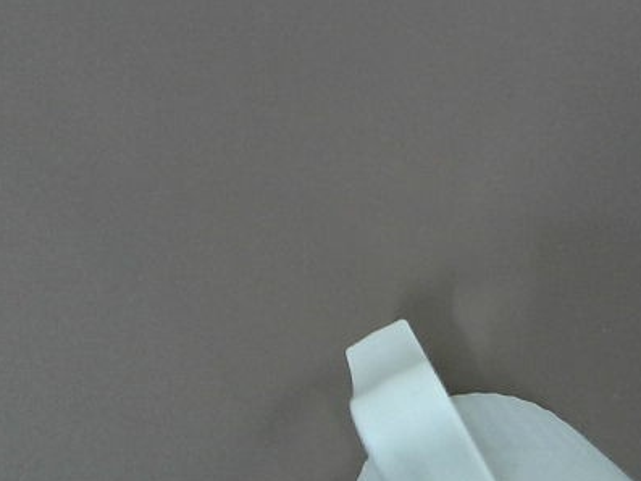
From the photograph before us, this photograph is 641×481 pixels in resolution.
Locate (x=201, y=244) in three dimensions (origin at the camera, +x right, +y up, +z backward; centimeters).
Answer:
(-3.5, -0.1, -22.0)

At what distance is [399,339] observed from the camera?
0.194 metres

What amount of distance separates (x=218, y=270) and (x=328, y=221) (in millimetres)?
35

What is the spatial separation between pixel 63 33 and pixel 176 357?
0.328 ft

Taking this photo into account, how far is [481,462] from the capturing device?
14.6 cm

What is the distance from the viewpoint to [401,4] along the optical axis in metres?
0.215

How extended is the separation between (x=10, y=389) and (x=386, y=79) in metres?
0.143

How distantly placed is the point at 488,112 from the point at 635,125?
0.043 meters

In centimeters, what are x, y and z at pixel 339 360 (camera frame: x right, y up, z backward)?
(0.6, -3.5, -22.1)

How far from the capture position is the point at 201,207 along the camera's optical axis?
21.9 cm

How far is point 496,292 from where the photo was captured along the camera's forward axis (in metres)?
0.219

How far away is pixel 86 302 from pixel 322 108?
89 mm

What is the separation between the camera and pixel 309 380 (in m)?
0.221

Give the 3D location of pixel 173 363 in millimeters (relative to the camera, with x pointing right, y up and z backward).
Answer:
(-43, -36, -222)

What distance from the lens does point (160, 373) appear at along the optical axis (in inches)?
8.73

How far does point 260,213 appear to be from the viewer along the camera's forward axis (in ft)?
0.719

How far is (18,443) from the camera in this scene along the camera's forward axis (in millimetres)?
224

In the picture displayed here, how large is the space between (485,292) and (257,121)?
0.083 m
